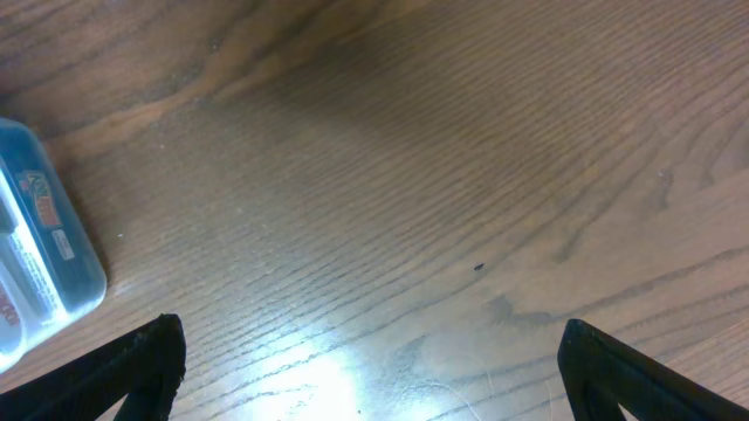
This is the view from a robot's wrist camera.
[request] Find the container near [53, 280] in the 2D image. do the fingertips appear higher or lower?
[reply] The fingertips are lower in the 2D image.
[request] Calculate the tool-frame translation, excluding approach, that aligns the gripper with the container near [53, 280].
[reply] The sideways and vertical offset from the gripper's axis to the container near [53, 280] is 15.5 cm left and 3.7 cm down.
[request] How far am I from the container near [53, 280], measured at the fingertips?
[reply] The container is located 17.8 cm from the end effector's fingertips.
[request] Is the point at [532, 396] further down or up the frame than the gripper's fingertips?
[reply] In the frame, the point at [532, 396] appears further down.
